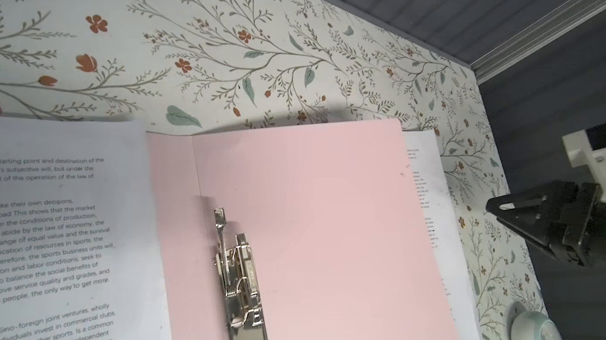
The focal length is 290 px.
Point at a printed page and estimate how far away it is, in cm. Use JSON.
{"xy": [422, 142], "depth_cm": 47.3}
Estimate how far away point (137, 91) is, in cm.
25.7
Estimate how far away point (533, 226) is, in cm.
32.9
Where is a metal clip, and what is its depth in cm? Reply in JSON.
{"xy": [235, 262], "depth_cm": 25.1}
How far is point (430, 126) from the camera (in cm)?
50.1
